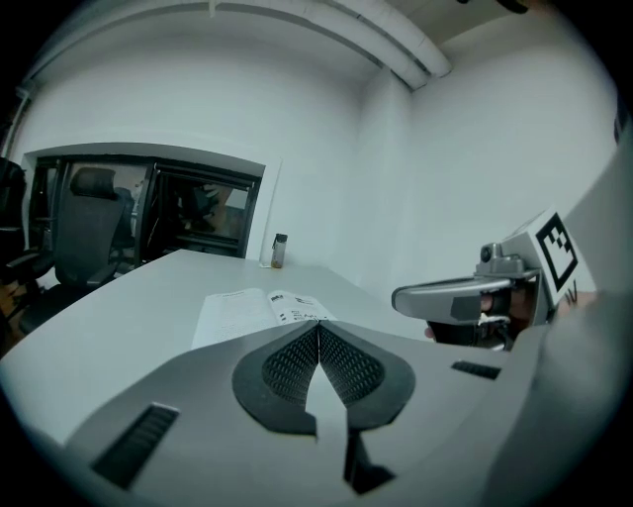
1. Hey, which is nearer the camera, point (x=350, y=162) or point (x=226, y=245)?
Point (x=350, y=162) and point (x=226, y=245) differ in depth, and the closer of them is point (x=350, y=162).
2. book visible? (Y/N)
Y
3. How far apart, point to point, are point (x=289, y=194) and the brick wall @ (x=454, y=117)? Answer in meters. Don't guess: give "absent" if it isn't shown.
absent
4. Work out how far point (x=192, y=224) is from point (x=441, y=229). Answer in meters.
In the real scene, point (x=192, y=224) and point (x=441, y=229) are separated by 1.777 metres, point to point.
